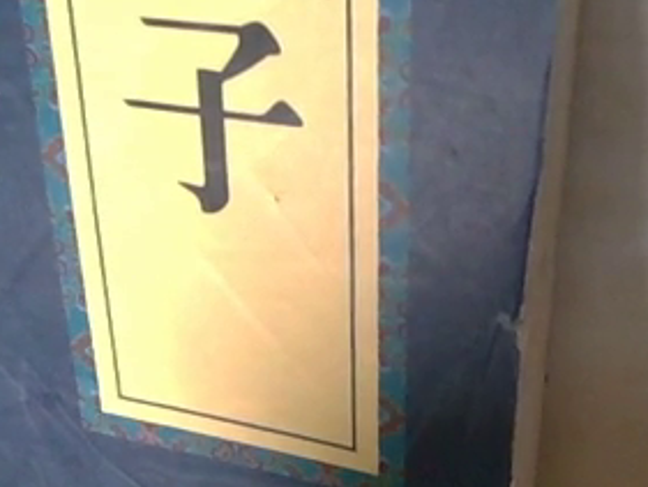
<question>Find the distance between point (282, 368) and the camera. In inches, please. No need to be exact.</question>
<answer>~3 in</answer>
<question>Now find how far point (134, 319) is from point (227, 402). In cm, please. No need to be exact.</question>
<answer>~1 cm</answer>
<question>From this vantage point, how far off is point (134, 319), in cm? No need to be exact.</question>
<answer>~9 cm</answer>
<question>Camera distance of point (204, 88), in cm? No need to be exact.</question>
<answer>~7 cm</answer>
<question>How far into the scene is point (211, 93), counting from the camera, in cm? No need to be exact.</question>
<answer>~7 cm</answer>
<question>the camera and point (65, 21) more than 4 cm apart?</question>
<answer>yes</answer>
